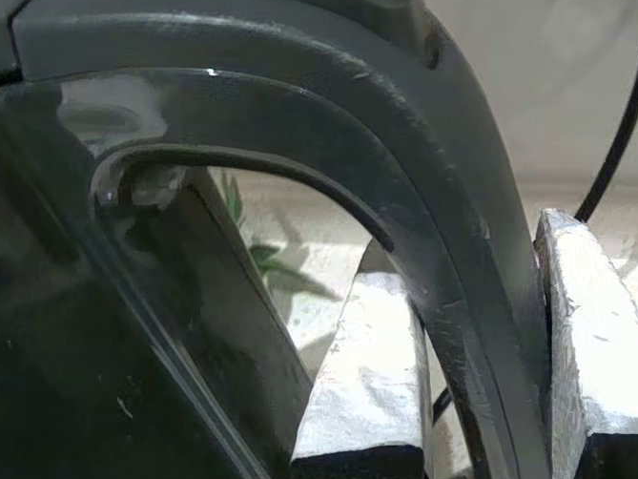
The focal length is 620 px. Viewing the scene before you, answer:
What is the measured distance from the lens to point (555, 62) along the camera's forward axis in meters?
0.304

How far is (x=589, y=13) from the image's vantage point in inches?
11.12

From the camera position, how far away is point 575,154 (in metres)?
0.334

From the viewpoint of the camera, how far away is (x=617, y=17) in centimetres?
27.9

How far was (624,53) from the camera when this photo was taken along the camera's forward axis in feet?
0.946

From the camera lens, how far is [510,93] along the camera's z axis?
32.4cm

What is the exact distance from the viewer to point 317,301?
393 mm

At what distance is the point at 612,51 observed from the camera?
11.38 inches

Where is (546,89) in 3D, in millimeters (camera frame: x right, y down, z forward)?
(120, -79, 315)

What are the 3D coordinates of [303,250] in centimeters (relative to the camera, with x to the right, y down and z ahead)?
(-0.8, 0.8, 41.7)

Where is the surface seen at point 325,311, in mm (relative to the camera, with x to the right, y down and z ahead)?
(6, 45, 390)

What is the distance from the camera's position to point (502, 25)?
30.2 centimetres
